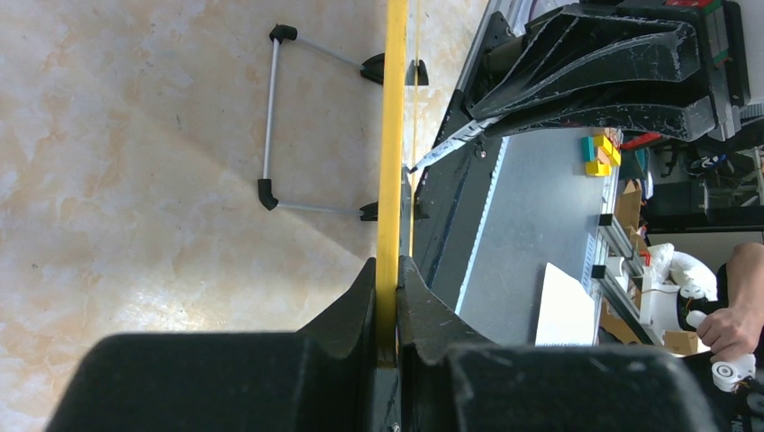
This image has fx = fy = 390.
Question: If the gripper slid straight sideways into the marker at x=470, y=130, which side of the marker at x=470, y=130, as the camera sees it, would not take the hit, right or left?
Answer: right

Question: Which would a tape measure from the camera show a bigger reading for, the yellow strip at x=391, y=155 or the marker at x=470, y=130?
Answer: the marker

